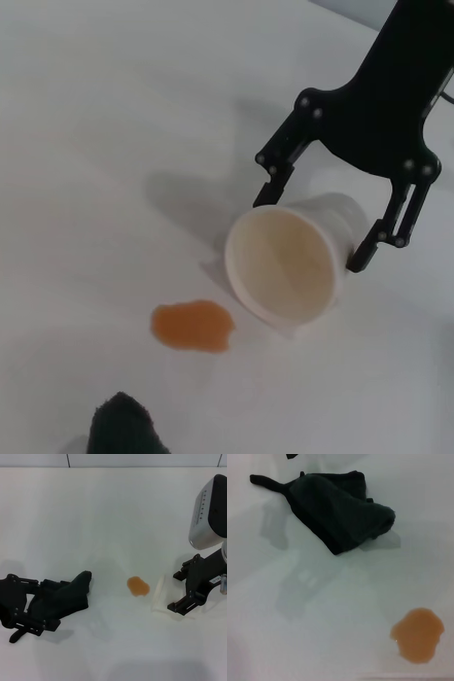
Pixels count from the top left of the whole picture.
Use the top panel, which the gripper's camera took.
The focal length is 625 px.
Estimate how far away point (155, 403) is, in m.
0.304
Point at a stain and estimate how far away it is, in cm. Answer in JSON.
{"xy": [192, 325], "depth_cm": 34.8}
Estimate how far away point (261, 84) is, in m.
0.612
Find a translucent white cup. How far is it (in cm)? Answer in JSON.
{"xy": [286, 264], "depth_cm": 38.0}
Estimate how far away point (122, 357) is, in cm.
31.8
